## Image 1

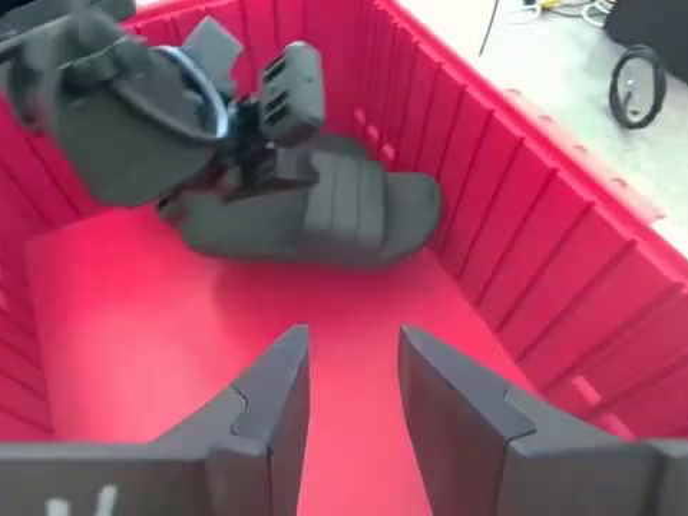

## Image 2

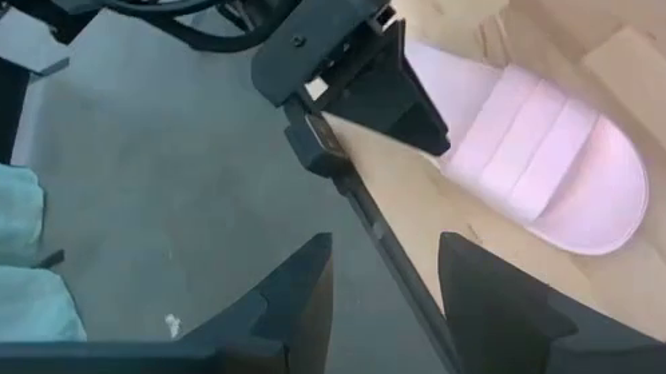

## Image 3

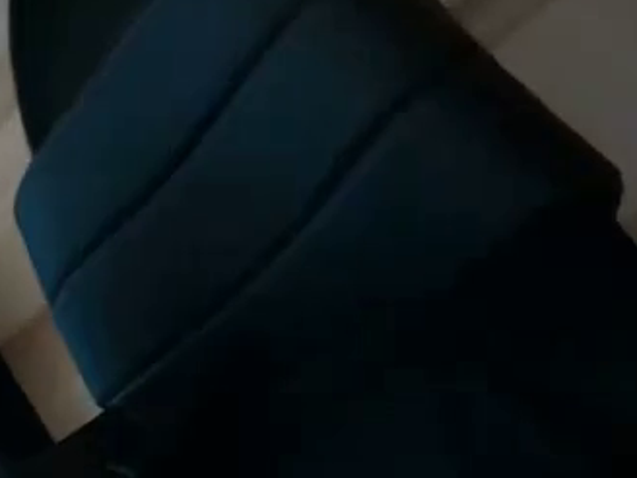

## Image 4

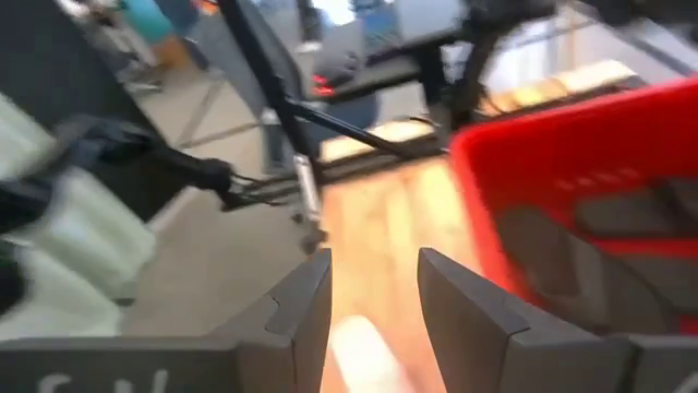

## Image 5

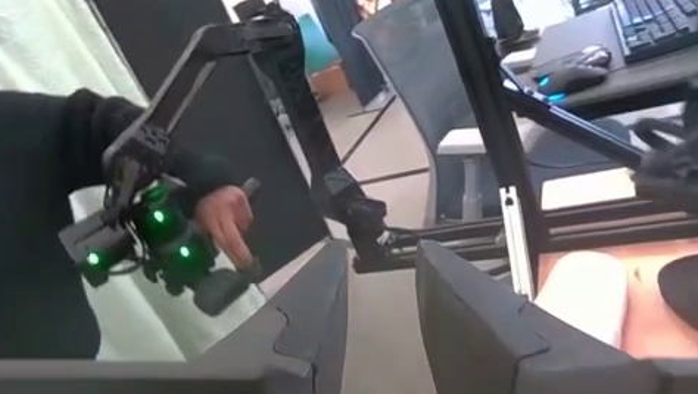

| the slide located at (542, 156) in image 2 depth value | 28 cm |
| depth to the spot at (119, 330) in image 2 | 165 cm |
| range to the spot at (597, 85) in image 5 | 87 cm |
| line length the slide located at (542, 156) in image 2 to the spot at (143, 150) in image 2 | 174 cm |
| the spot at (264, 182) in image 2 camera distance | 148 cm |
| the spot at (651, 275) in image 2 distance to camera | 28 cm |
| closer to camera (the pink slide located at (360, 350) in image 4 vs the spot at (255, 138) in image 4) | The pink slide located at (360, 350) in image 4 |
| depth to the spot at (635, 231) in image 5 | 59 cm |
